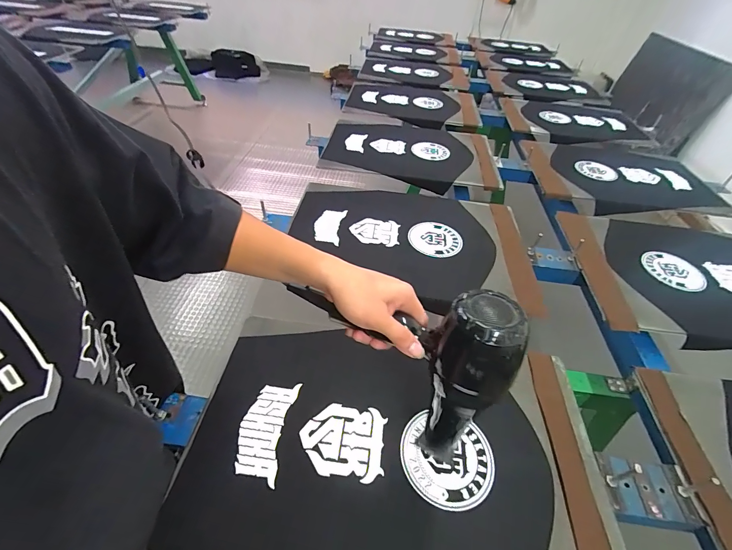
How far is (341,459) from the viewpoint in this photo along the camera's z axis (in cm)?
47.9

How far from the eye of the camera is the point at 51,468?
8.34 inches

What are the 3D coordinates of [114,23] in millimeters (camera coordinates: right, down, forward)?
(-1420, -1423, 1884)

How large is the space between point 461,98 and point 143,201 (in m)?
1.700

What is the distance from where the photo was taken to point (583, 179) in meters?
1.205

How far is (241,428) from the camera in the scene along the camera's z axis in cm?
49.7

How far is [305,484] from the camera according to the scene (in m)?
0.501

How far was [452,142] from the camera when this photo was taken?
4.124 feet

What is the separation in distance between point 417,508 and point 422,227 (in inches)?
24.07

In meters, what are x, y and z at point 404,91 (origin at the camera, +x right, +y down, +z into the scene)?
(0.199, -0.952, 1.731)

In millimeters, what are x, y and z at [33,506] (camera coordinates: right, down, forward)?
(-201, 139, 201)

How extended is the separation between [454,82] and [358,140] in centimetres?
105.9

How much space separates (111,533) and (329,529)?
0.285 m

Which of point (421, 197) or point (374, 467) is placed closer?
point (374, 467)

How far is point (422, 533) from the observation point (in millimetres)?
466

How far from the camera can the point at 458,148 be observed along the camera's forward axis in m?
1.224

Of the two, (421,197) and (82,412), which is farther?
(421,197)

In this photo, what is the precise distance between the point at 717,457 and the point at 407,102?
5.034 feet

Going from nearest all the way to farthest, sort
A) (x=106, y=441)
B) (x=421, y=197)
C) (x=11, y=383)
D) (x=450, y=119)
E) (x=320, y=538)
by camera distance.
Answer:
(x=11, y=383), (x=106, y=441), (x=320, y=538), (x=421, y=197), (x=450, y=119)

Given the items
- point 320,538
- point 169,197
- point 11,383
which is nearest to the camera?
point 11,383

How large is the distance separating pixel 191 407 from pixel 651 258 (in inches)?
42.38

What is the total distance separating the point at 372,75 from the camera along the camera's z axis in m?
1.761

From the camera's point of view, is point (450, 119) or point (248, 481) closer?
point (248, 481)
